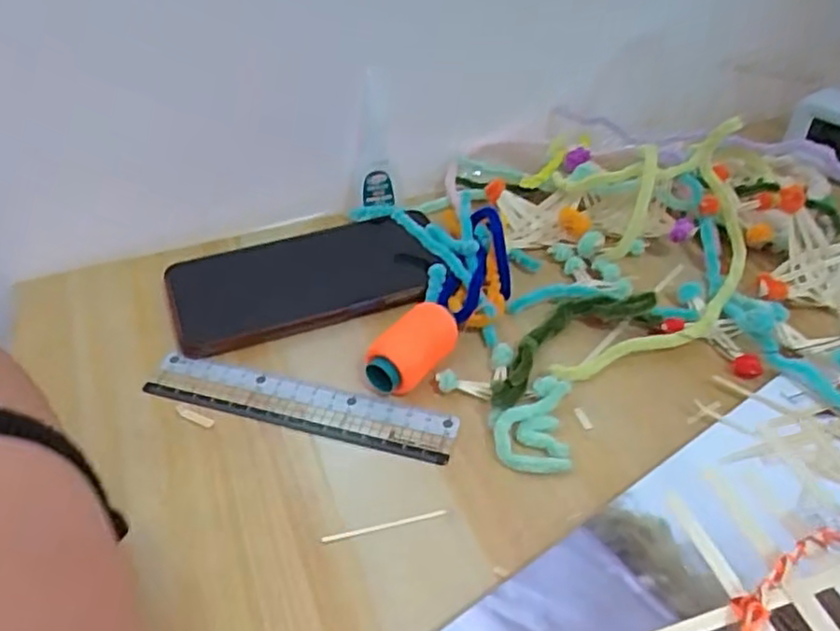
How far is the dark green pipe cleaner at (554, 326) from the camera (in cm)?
36.2
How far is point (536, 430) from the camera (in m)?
0.327
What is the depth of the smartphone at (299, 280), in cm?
41.6
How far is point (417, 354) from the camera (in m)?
0.340
